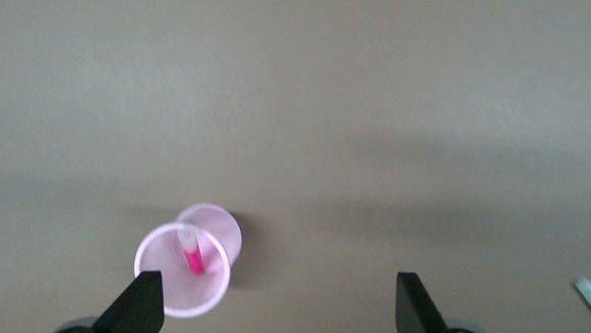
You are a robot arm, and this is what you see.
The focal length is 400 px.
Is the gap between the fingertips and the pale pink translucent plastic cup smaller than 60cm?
Yes.

